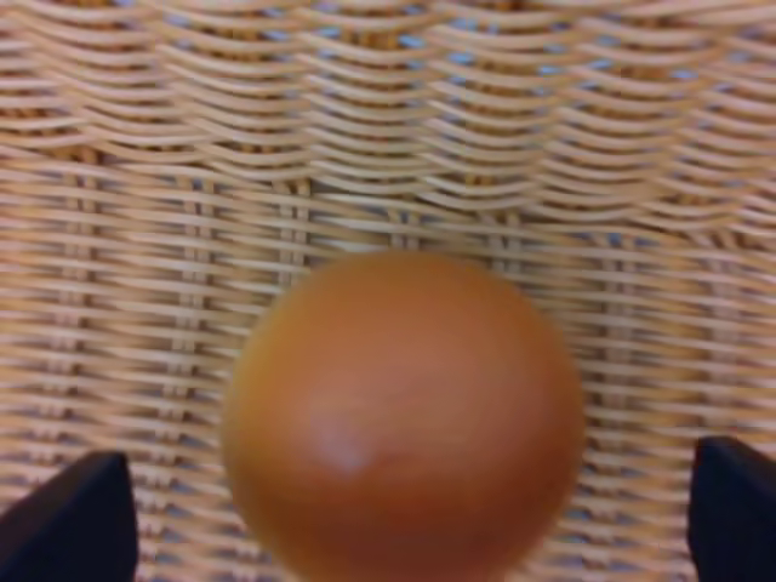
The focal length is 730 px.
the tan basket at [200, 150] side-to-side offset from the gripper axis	0.047 m left
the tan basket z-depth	0.167 m
